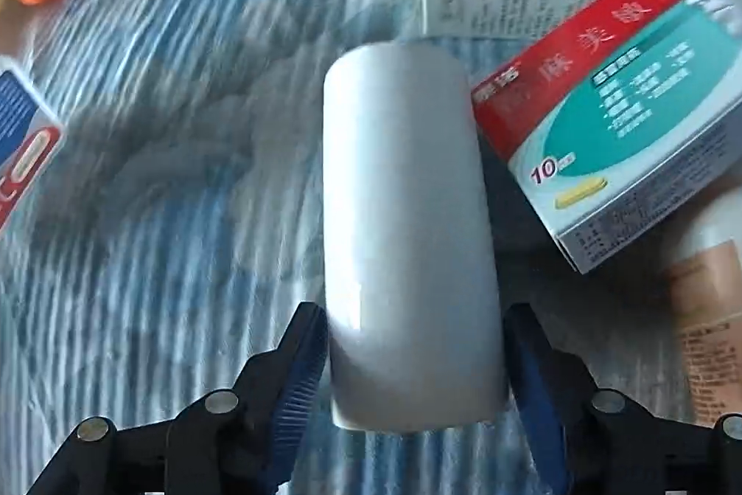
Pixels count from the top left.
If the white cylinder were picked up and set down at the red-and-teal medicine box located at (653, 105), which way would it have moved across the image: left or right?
right
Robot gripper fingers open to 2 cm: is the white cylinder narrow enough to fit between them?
no
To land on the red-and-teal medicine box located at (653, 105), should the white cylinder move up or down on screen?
up
